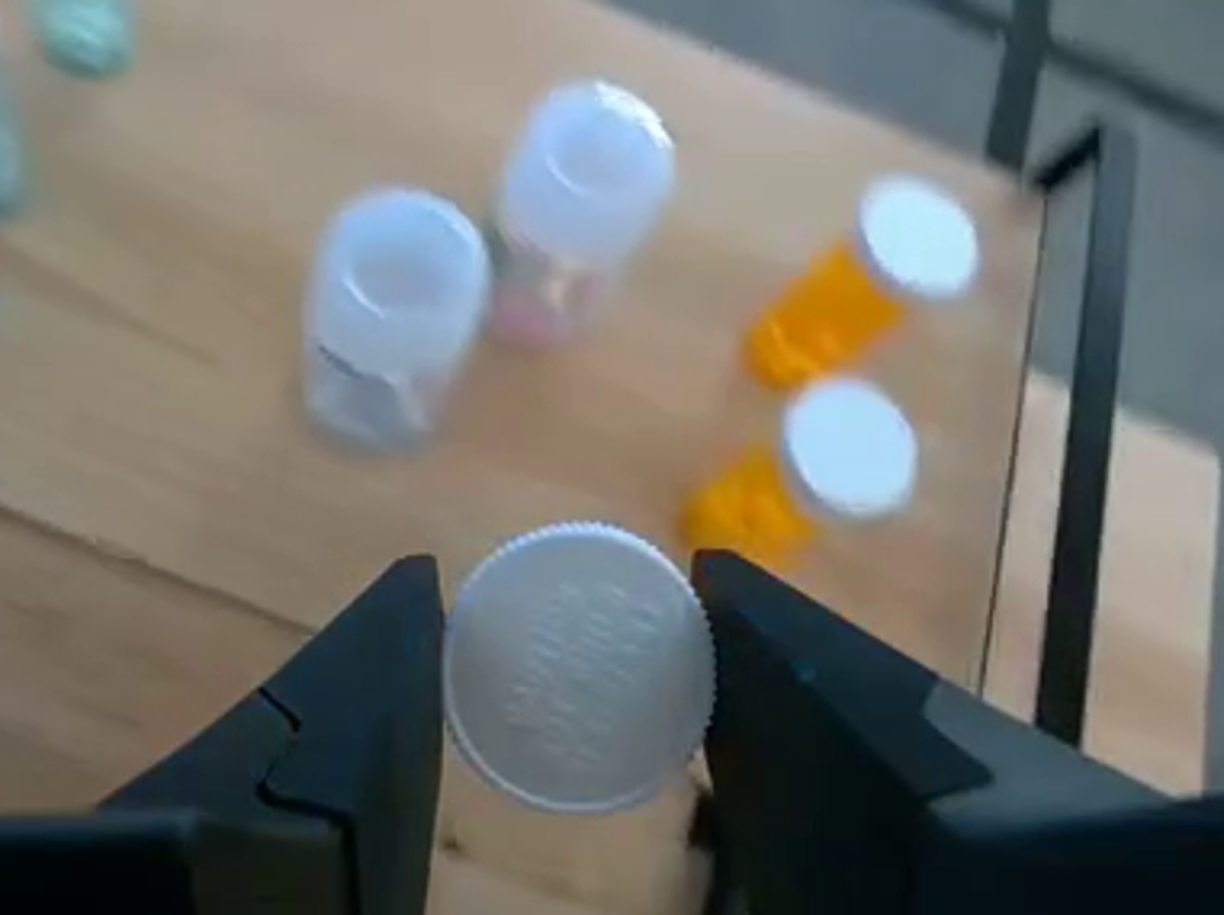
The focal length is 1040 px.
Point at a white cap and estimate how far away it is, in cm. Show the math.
Location: (579, 640)
Endpoints: (578, 524), (578, 810)
Size in the image = 810 - 524 = 286 px
Actual size ≈ 2.5 cm
Depth = focal length × actual size / size in the image = 1040 × 2.5 / 286 = 9.1 cm
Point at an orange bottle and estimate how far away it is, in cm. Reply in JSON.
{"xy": [894, 268], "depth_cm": 20.8}
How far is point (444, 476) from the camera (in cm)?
24.0
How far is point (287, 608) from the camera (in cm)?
22.3
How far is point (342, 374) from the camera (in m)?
0.20
